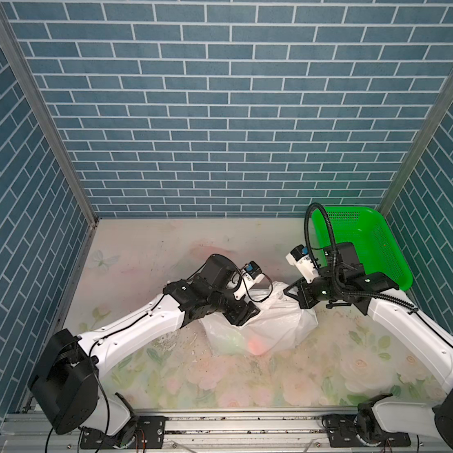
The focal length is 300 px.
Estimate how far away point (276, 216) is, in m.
1.293
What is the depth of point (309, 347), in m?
0.899
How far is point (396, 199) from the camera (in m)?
1.176
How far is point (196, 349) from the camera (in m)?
0.895
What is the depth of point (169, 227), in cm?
122.7
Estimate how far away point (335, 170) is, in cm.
110.0
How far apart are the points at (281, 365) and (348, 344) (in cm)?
22.1
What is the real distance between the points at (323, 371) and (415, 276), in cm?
50.1
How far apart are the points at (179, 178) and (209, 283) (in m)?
0.627
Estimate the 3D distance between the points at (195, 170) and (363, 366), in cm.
83.8
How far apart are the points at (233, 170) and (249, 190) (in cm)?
10.9
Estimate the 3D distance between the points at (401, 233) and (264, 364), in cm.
73.1
